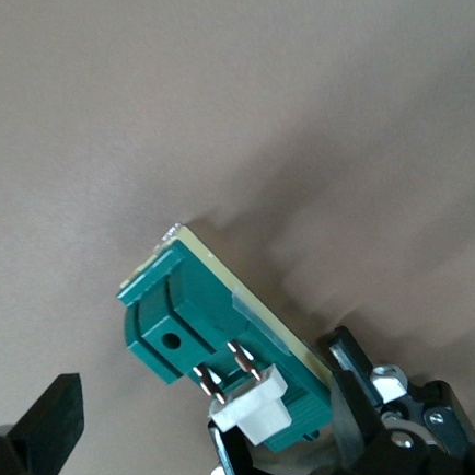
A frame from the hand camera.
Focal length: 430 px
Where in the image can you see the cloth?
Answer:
Cloth not visible.
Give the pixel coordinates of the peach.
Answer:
Peach not visible.
